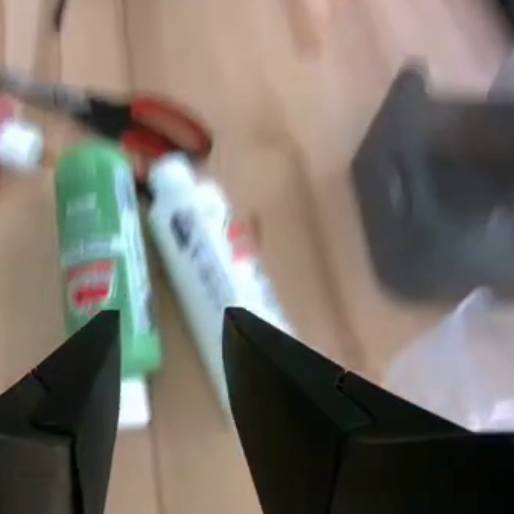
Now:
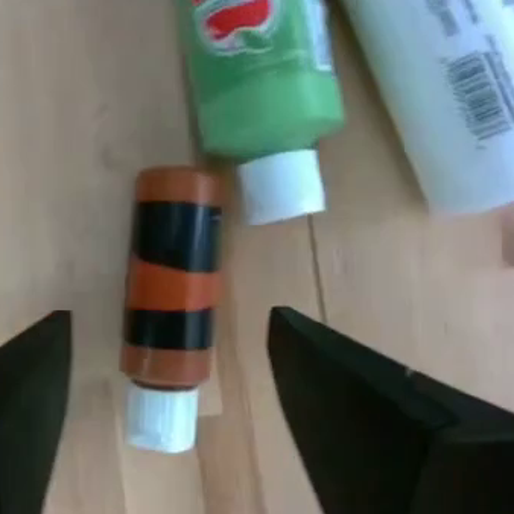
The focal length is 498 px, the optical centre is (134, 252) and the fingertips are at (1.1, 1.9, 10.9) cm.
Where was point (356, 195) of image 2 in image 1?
[184, 413]
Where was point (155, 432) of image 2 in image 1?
out of view
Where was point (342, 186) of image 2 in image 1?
[175, 406]
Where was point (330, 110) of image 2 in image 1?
[147, 354]
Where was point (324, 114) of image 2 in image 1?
[143, 357]
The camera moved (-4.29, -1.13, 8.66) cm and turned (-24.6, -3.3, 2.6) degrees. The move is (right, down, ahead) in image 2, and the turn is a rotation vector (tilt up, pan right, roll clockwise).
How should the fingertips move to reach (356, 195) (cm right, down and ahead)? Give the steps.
In image 1: (184, 413)
Lens distortion: small
With the camera's turn undone = (184, 413) rotated by (24.6, 3.3, -2.6) degrees = (213, 191)
Parallax in x = 213 − 356 = -143 px
Pixels from centre = 213 − 134 = 79 px
Depth = (focal length × move right − pixels from centre × move ahead) / parallax = (498 × (-4.29) − 79 × 8.66) / (-143) = (-2136.42 − 684.14) / (-143) = -2820.56 / (-143) = 19.7 cm
Right of the camera = (x − centre x) × depth / focal length = (356 − 134) × 19.7 / 498 = 8.8 cm
Down from the camera = (y − centre y) × depth / focal length = (195 − 252) × 19.7 / 498 = -2.3 cm
Offset = (right, down, depth) − fingertips = (8.8, -2.3, 19.7) − (1.1, 1.9, 10.9) = (7.7, -4.2, 8.8) cm
Between the fingers? no
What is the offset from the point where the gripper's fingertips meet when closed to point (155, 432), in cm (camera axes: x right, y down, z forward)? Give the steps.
In image 1: out of view, so can't triangulate
Depth ≈ 17.8 cm
Right of the camera = (x − centre x) × depth / focal length = (155 − 134) × 17.8 / 498 = 0.8 cm
Down from the camera = (y − centre y) × depth / focal length = (432 − 252) × 17.8 / 498 = 6.4 cm
Offset = (right, down, depth) − fingertips = (0.8, 6.4, 17.8) − (1.1, 1.9, 10.9) = (-0.3, 4.5, 6.9) cm
Between the fingers? no
